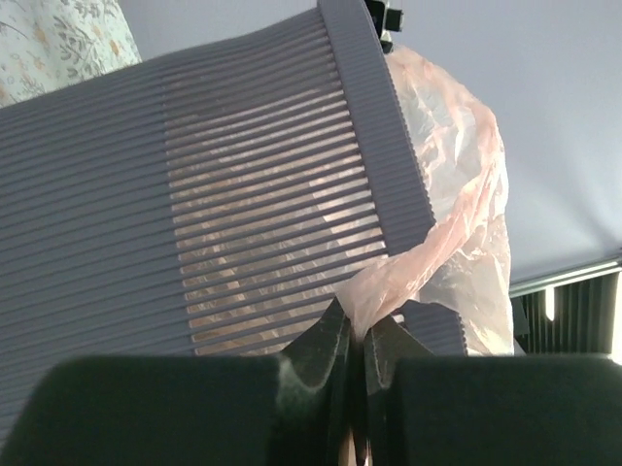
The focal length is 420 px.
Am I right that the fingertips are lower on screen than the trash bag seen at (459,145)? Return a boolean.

True.

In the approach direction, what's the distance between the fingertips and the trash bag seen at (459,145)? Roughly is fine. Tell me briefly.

Something like 59mm.

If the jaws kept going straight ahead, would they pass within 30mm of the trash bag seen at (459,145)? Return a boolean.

false

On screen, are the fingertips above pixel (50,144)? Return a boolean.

False.

